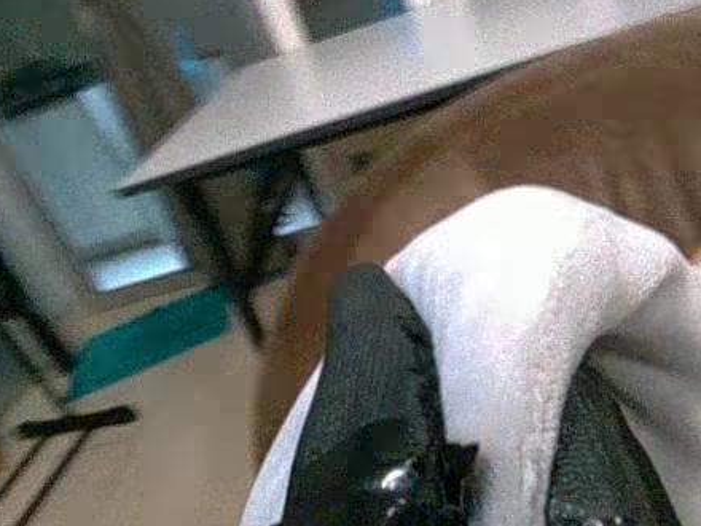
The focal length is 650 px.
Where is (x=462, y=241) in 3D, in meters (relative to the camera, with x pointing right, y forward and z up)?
(0.014, 0.079, 0.003)

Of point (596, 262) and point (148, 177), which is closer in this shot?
point (596, 262)

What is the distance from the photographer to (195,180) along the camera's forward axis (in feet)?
2.787

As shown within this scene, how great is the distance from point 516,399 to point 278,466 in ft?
0.142

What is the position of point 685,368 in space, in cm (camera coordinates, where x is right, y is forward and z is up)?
(4.6, 8.5, -1.4)

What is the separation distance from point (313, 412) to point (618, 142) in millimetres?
572

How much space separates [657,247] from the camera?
8.1cm

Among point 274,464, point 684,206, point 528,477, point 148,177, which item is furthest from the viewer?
point 148,177

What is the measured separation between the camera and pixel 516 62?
68.0 cm

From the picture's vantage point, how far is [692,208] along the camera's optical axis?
54.5 cm

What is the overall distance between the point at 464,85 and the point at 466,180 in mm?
161

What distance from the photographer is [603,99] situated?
57.7cm

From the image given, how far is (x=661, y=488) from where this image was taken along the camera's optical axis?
61 mm

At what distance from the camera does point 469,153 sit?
0.602 metres

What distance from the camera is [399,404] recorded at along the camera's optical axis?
2.42 inches

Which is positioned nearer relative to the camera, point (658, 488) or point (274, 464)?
point (658, 488)

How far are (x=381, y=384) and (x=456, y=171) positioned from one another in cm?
55.2

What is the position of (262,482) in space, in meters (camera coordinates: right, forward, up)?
(-0.013, 0.099, -0.033)

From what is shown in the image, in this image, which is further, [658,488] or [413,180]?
[413,180]

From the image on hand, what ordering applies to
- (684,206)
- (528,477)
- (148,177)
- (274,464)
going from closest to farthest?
(528,477) → (274,464) → (684,206) → (148,177)

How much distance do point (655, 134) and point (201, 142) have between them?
1.927 feet

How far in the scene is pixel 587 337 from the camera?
6.5 centimetres
